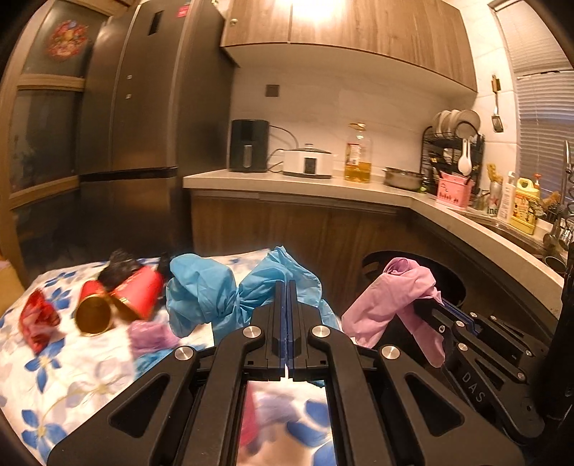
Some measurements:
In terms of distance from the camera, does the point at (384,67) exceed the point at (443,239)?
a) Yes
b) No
a
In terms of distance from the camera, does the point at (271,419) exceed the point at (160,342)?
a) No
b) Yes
a
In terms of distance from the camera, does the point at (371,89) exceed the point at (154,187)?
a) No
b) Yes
b
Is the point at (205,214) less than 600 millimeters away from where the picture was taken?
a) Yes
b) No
b
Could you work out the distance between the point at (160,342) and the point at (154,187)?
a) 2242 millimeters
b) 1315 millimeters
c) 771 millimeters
c
